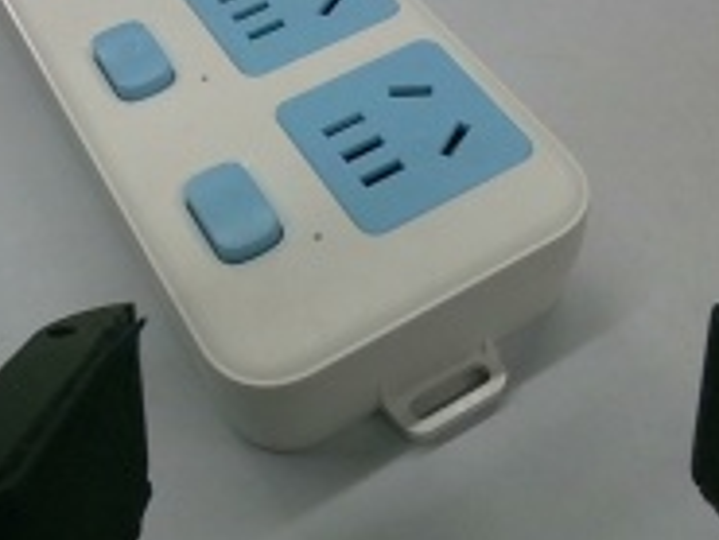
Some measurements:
From the look of it, the spot at pixel (561, 289) is 16.9 cm from the camera.
Between the spot at pixel (270, 273) and the spot at pixel (596, 75), the lens is nearest to the spot at pixel (270, 273).
The spot at pixel (242, 382) appears at a camera distance of 12.9 cm.
In this image, the depth of the spot at pixel (709, 464) is roughly 9.6 cm.
